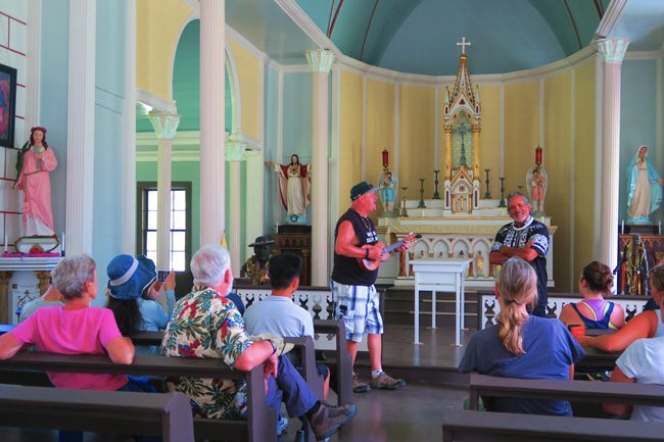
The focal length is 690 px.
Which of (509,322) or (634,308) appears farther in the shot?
(634,308)

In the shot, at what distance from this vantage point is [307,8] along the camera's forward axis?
1123 cm

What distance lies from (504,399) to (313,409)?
99 centimetres

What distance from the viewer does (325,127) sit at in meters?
11.8

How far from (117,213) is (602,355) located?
532cm

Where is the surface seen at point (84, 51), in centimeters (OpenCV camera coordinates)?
(-233, -159, 644)

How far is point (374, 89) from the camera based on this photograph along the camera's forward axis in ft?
45.6

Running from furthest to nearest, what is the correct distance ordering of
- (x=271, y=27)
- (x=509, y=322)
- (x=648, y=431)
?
(x=271, y=27) → (x=509, y=322) → (x=648, y=431)

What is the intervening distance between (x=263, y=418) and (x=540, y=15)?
1300cm

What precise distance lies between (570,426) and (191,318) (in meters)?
1.59

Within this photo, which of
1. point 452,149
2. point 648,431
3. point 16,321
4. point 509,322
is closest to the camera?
point 648,431

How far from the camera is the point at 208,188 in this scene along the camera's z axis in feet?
24.0

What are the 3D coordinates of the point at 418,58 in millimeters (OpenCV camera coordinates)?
(1836, -3454, 14570)

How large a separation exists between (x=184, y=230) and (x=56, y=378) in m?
12.4

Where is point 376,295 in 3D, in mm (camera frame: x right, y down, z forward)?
(354, 594, 5461)

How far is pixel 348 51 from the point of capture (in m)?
13.4

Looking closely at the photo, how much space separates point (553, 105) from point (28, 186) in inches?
408

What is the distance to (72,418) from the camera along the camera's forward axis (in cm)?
235

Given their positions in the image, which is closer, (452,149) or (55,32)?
(55,32)

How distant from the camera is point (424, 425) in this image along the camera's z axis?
457 cm

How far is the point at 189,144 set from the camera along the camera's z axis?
1464 cm

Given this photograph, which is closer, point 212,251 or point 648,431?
point 648,431

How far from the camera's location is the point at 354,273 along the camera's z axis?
5.25m
